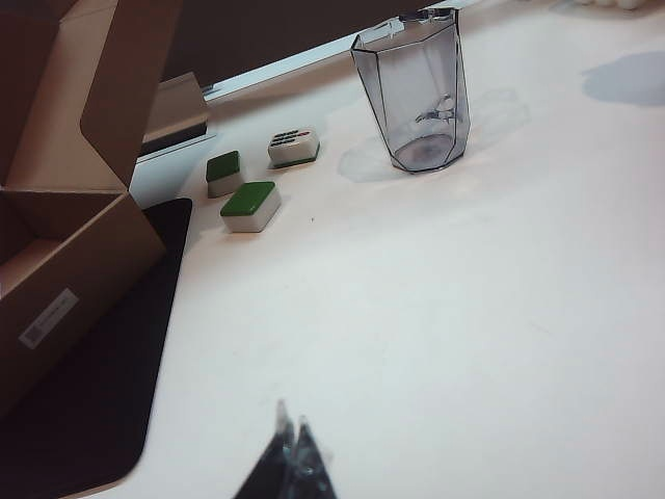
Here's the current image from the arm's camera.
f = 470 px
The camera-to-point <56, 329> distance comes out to 318 mm.
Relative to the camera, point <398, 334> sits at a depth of 258 mm.
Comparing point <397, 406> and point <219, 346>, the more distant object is point <219, 346>.
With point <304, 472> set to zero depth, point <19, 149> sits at 259 mm.
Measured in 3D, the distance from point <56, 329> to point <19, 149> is 250 mm.
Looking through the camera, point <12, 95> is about 466 mm away.
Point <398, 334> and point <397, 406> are 44 mm apart.
